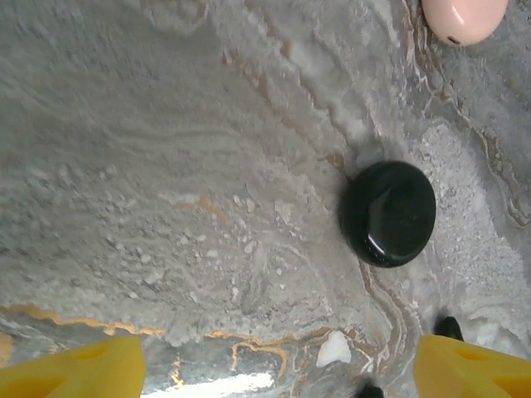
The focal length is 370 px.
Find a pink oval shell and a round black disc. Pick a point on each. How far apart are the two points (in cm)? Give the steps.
Pink oval shell: at (465, 12), depth ≈ 16.7 cm
Round black disc: at (388, 213), depth ≈ 16.1 cm
Difference across the image ≈ 9.9 cm
Depth difference = 16.7 − 16.1 = 0.6 cm
Total distance = √(difference across the image² + depth difference²) = √(9.9² + 0.6²) = 9.9 cm
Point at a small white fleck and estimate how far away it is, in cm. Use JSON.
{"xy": [334, 349], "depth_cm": 18.0}
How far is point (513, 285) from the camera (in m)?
0.255
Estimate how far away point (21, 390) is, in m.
0.065
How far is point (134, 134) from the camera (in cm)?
12.3
